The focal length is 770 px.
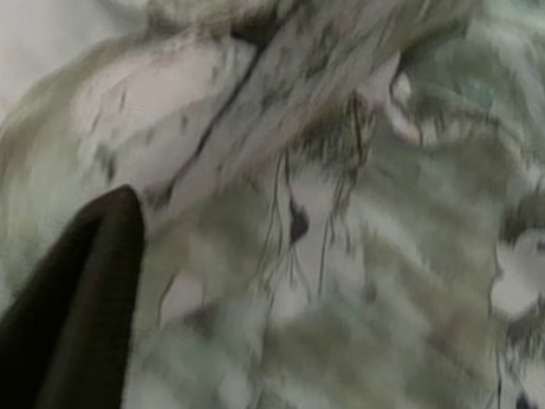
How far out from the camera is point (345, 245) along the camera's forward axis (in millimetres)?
376

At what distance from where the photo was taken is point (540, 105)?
39.2 centimetres

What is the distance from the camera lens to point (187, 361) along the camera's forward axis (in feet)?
1.16

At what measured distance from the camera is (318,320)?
36.4 cm

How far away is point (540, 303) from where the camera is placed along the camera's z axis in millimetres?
375

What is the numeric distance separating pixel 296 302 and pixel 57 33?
17.6cm

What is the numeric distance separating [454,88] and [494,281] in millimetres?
101

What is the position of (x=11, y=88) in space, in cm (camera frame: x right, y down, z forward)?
(-12.6, -5.6, 37.9)

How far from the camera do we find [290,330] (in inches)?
14.25

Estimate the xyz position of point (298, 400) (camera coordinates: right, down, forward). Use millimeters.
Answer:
(12, 92, 355)

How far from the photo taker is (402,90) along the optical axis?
1.255 feet

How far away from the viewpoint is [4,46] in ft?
1.25

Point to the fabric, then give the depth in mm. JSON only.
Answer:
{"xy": [375, 369], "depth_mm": 362}
